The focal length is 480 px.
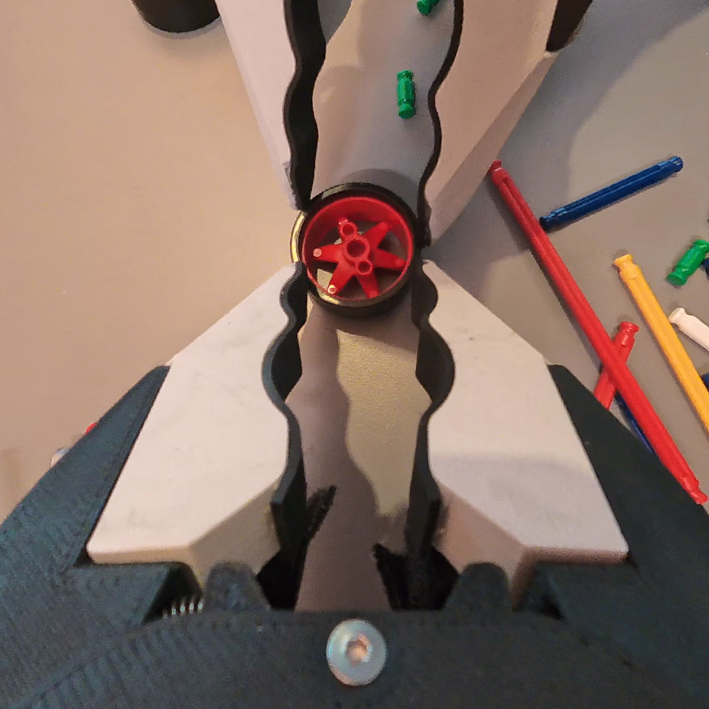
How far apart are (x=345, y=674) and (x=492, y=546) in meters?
0.025

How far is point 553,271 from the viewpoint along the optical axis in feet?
0.540

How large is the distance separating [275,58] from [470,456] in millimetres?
102

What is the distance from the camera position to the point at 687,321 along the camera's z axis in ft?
0.528

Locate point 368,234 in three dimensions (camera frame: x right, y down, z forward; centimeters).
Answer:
(0.4, -3.9, 14.9)

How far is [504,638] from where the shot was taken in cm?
5.2

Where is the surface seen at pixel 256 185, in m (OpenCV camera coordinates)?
(-0.038, -0.067, 0.183)

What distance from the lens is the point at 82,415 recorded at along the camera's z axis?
0.177m

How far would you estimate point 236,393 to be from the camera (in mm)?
88

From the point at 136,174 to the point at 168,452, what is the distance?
151 millimetres

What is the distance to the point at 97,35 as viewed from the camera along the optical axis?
0.195 meters

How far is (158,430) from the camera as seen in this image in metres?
0.081

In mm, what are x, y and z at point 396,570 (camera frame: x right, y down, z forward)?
(14, 69, 164)

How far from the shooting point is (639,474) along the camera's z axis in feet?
0.240

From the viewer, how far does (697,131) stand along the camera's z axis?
0.569 feet
